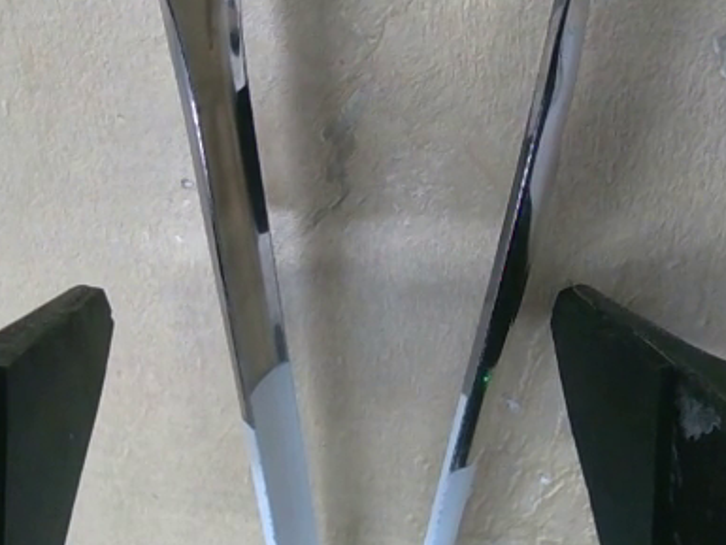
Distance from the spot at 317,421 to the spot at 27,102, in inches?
3.7 inches

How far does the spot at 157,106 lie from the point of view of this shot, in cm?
15.9 centimetres

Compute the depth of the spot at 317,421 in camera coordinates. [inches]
7.4 inches

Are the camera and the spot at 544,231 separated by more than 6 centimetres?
Yes

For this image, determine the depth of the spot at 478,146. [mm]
143 millimetres

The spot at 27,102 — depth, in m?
0.169 metres

